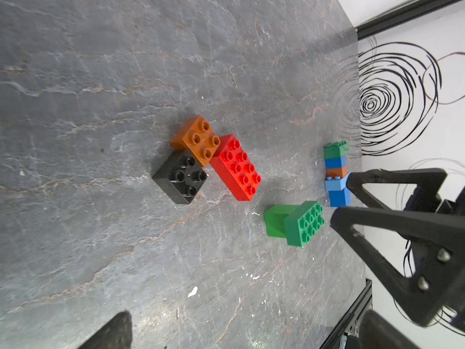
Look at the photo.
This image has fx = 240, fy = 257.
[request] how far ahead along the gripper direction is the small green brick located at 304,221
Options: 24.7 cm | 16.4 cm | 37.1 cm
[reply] 16.4 cm
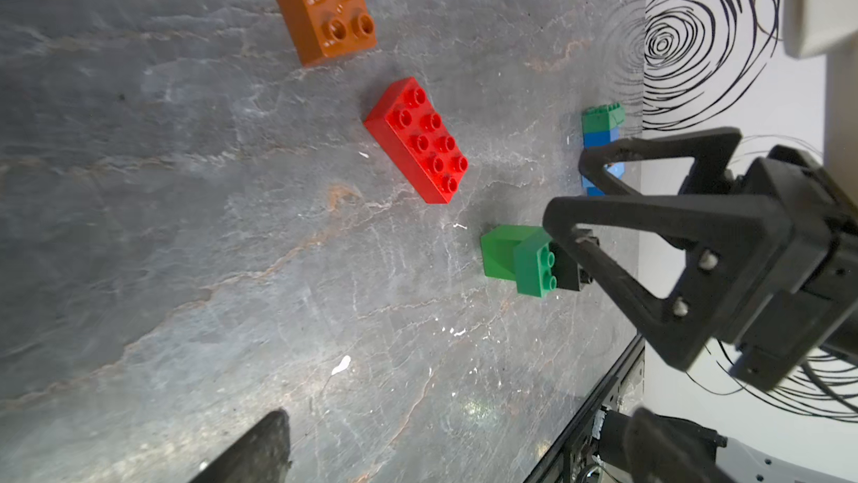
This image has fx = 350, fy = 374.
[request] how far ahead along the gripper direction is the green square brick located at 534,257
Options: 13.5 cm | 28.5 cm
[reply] 13.5 cm
